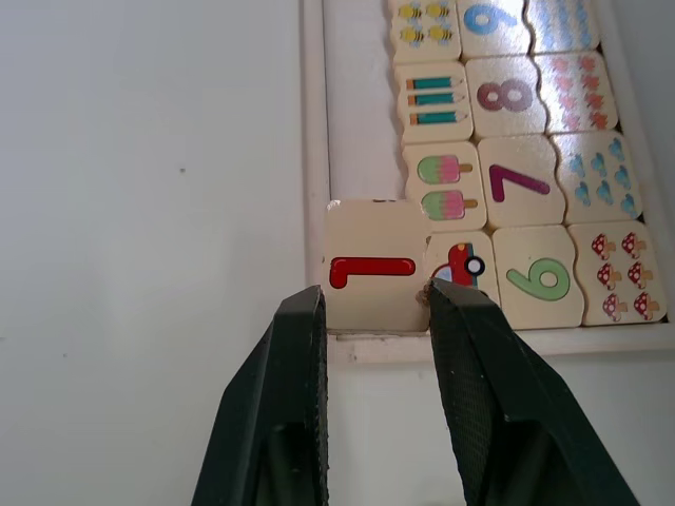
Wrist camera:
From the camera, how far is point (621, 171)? 15.4 cm.
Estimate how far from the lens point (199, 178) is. 16.3 cm.
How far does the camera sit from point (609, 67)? 16.7 cm.
